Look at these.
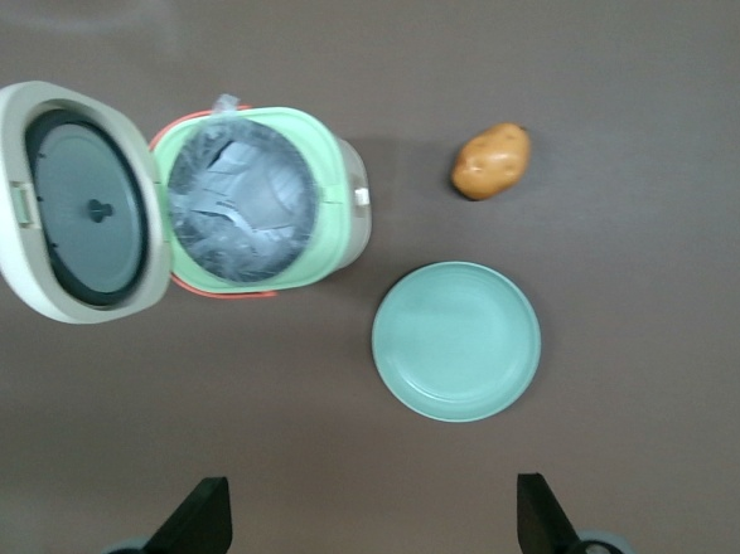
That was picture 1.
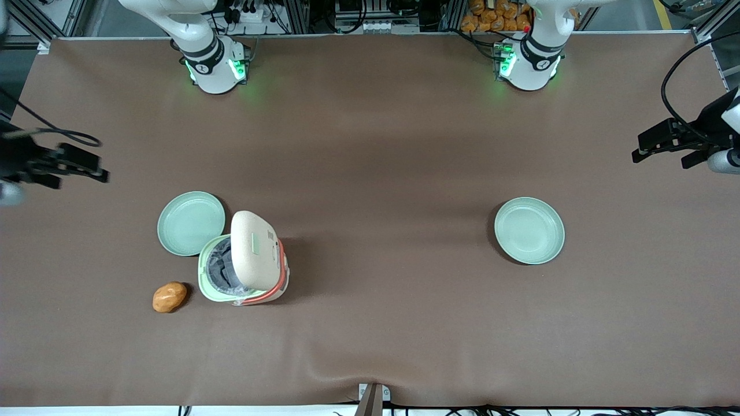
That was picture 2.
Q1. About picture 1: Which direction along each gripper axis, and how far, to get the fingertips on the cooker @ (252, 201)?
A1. left by 126 mm, up by 106 mm, forward by 276 mm

